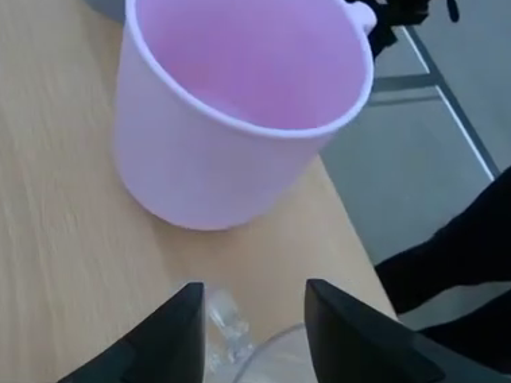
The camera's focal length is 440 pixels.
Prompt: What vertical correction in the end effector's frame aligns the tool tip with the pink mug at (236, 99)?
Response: up 1.6 inches

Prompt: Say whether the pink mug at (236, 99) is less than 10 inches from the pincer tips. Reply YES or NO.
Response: YES

